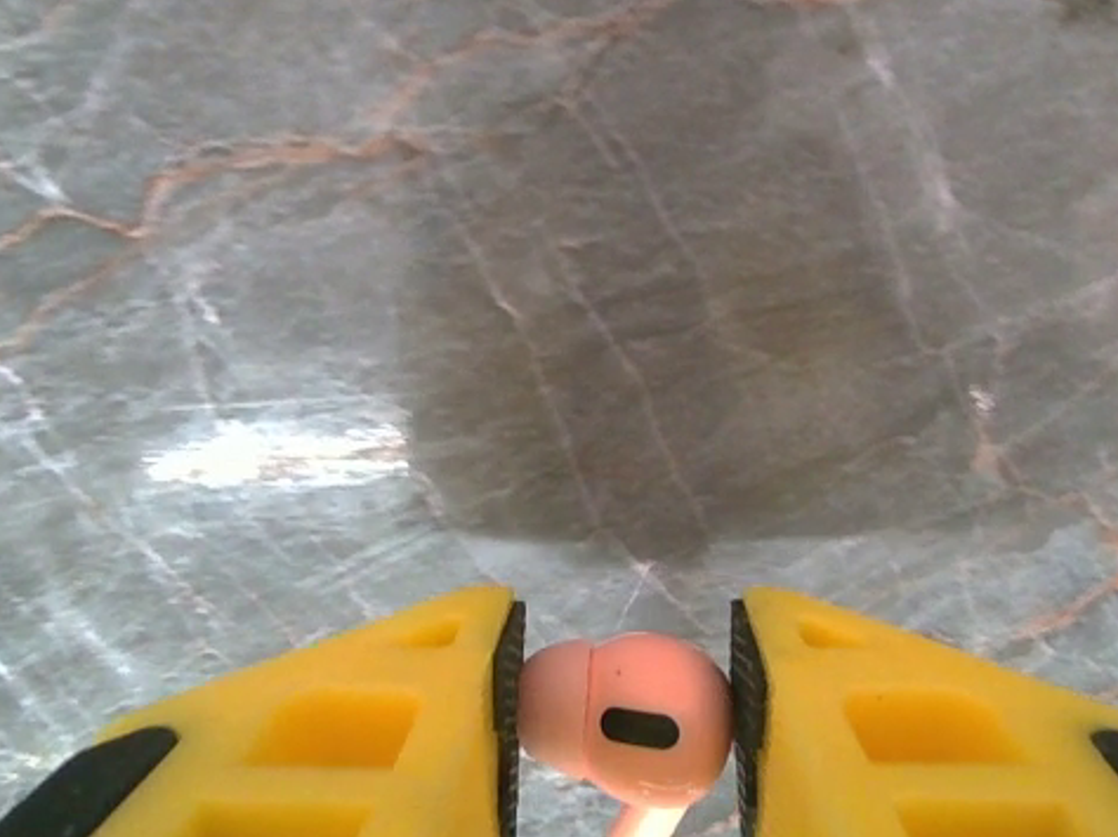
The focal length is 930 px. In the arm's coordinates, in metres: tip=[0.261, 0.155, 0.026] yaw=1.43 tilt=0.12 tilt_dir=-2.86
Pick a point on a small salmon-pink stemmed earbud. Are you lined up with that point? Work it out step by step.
Small salmon-pink stemmed earbud: at (628, 713)
Going straight down, the gripper lands at: (633, 629)
Gap right in the image ≈ 0.000 m
Gap up in the image ≈ -0.003 m
Image right, in the arm's axes = (cos(yaw), sin(yaw)) = (cos(1.43), sin(1.43)) = (0.140, 0.990)
Image up, in the arm's axes = (-sin(yaw), cos(yaw)) = (-0.990, 0.140)
Move = gap right · image right + gap up · image up = 0.000 · (0.140, 0.990) + (-0.003) · (-0.990, 0.140) = (0.003, 0.000) m
Goal = tip + move = (0.261, 0.155) + (0.003, 0.000) = (0.264, 0.155) m
Length of the move = √(0.003² + 0.000²) = 0.003 m
Lined up (within 0.02 m)? 0.003 < 0.02, so yes
